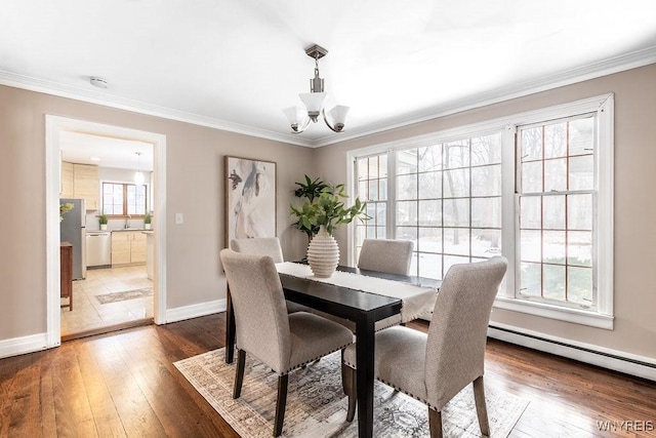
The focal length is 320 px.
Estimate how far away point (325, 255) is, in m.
2.33
